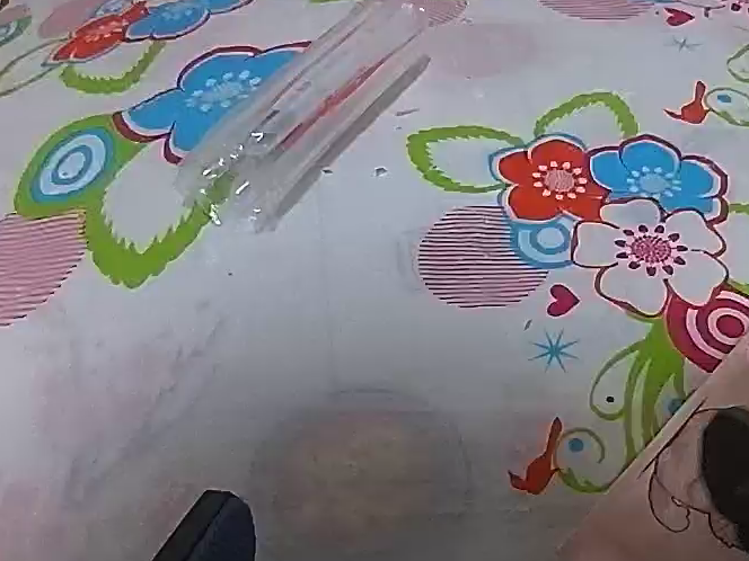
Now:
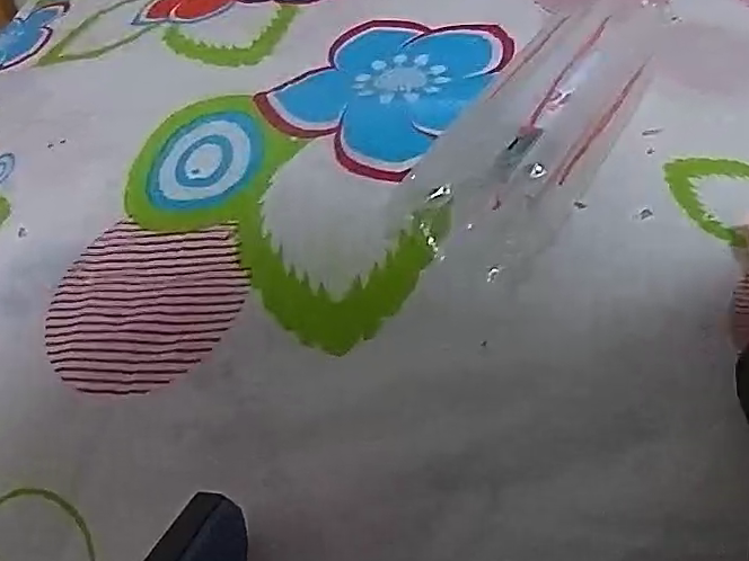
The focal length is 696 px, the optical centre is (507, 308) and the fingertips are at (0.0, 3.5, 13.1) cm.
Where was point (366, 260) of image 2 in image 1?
[165, 224]
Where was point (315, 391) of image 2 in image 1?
[114, 313]
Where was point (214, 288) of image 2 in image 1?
[63, 252]
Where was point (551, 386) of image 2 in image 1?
[269, 296]
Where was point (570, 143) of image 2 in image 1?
[300, 117]
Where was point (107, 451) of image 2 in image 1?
out of view
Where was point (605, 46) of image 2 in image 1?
[352, 44]
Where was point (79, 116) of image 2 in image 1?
out of view
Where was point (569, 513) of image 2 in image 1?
[260, 384]
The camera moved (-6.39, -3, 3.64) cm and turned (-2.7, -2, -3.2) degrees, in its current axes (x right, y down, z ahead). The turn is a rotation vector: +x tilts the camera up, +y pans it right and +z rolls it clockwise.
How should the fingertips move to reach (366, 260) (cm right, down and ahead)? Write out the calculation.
In image 1: (165, 224)
Lens distortion: too large to triangulate
Depth: about 16.2 cm
Right of the camera = (x - centre x) * depth / focal length = (366 - 507) * 16.2 / 696 = -3.3 cm
Down from the camera = (y - centre y) * depth / focal length = (260 - 308) * 16.2 / 696 = -1.1 cm
Offset = (right, down, depth) - fingertips = (-3.3, -1.1, 16.2) - (0.0, 3.5, 13.1) = (-3.3, -4.6, 3.1) cm
Would closing now pinch that exact spot? no
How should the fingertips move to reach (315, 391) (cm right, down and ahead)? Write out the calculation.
In image 1: (114, 313)
Lens distortion: too large to triangulate
Depth: about 13.8 cm
Right of the camera = (x - centre x) * depth / focal length = (315 - 507) * 13.8 / 696 = -3.8 cm
Down from the camera = (y - centre y) * depth / focal length = (391 - 308) * 13.8 / 696 = 1.6 cm
Offset = (right, down, depth) - fingertips = (-3.8, 1.6, 13.8) - (0.0, 3.5, 13.1) = (-3.8, -1.9, 0.7) cm
Would closing now pinch that exact spot? maybe
